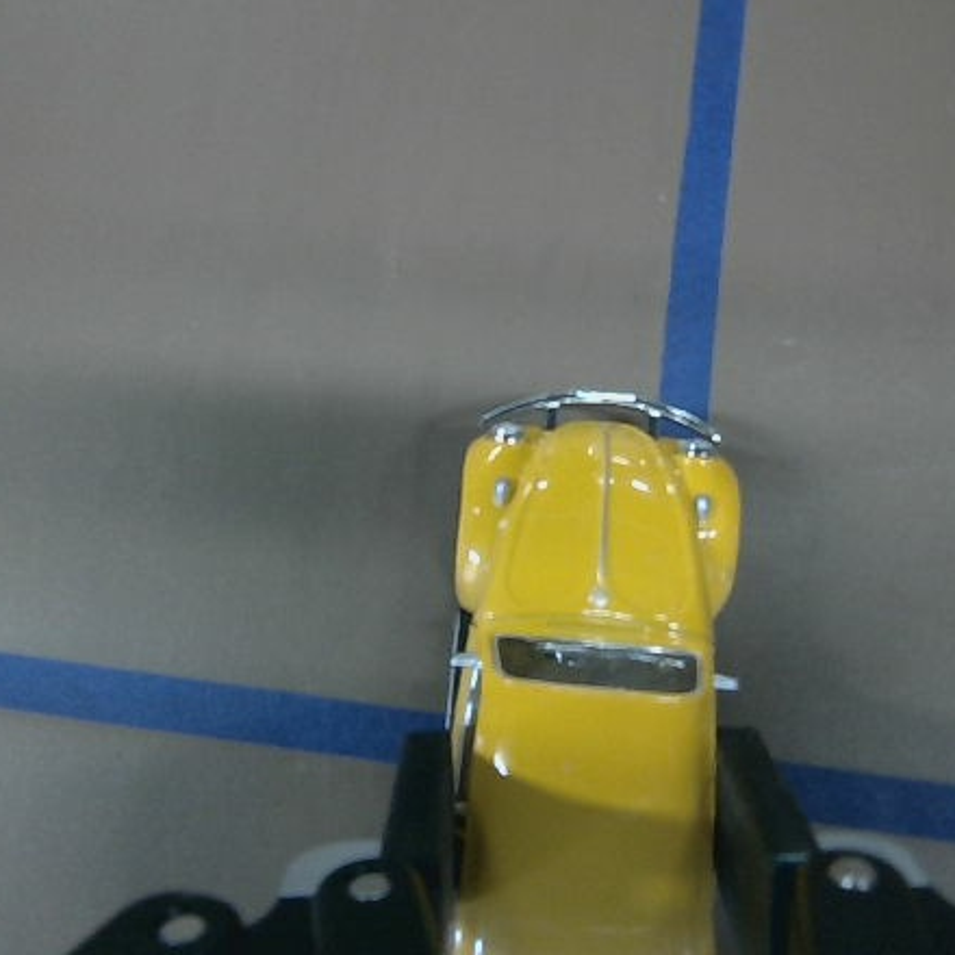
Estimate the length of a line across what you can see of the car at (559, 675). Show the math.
True span: about 3.9 cm
Endpoints: (452, 669), (712, 684)
Apparent span = sqrt((712 - 452)^2 + (684 - 669)^2) = 260 px
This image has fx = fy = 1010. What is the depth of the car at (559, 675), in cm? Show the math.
Distance from the camera = focal length * true span / apparent span = 1010 * 3.9 / 260 = 15.2 cm
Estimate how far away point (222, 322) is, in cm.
21.3
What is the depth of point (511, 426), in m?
0.17
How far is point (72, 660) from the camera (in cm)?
19.6
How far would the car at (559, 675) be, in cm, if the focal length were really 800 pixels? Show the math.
Distance from the camera = focal length * true span / apparent span = 800 * 3.9 / 260 = 12.0 cm
